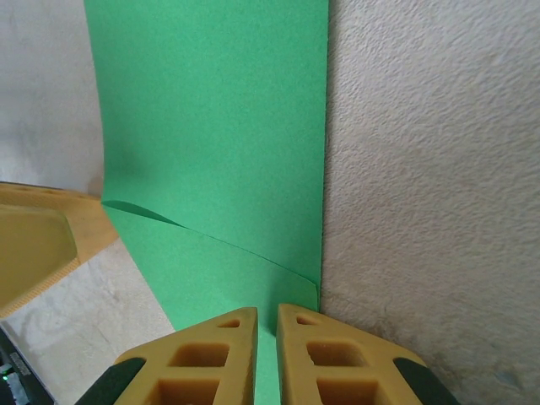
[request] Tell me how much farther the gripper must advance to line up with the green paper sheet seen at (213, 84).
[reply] 0.02 meters
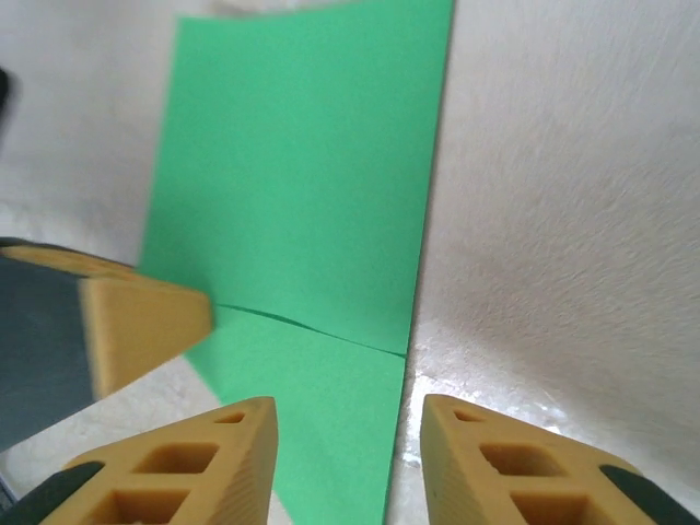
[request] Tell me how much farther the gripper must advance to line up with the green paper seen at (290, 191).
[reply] 0.07 meters
